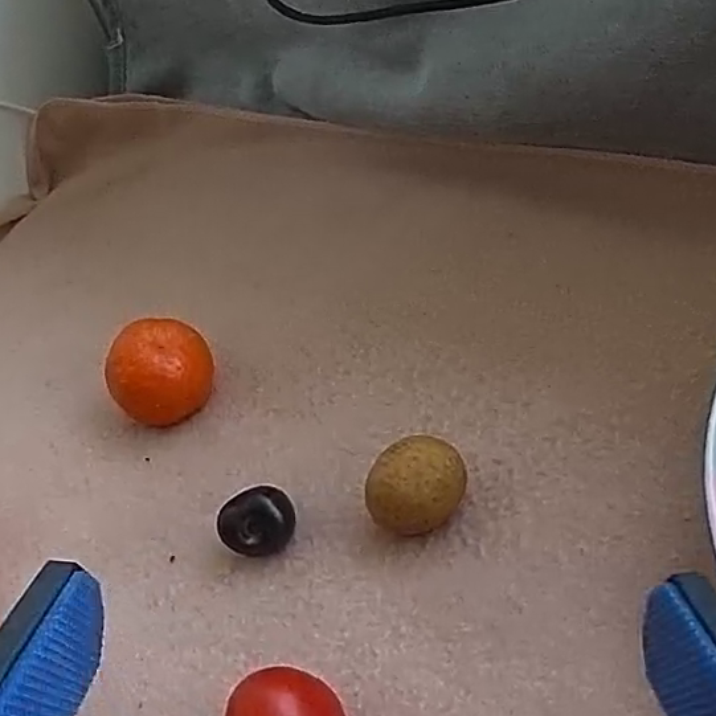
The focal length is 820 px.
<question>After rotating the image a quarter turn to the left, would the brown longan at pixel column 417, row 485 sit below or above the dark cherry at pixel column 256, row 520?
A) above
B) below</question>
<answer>A)</answer>
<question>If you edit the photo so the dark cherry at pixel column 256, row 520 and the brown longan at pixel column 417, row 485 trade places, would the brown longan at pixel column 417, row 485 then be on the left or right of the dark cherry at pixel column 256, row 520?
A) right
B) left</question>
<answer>B)</answer>
